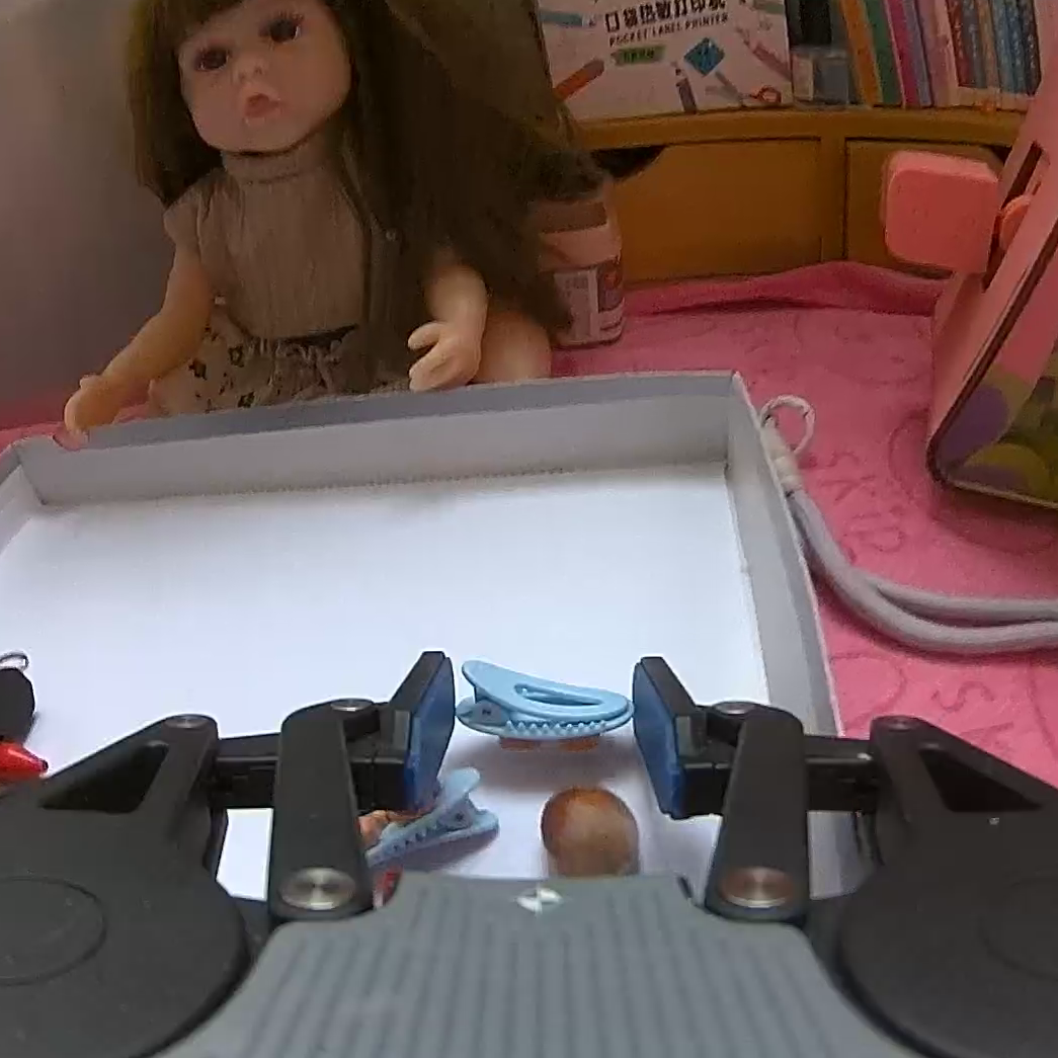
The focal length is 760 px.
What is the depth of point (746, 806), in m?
0.071
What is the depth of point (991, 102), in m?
0.326
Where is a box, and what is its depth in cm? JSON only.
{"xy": [653, 16], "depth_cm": 29.9}
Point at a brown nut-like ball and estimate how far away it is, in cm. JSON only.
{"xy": [591, 834], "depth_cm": 13.8}
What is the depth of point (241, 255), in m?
0.286
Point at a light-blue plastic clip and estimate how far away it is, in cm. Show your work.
Pixel: (512, 706)
Edge pixels: (473, 695), (615, 728)
Span in pixels = √((615 - 473)² + (728 - 695)²) = 146 px
Actual span ≈ 3.0 cm
Depth = focal length · actual span / span in pixels = 760 · 3.0 / 146 = 15.6 cm
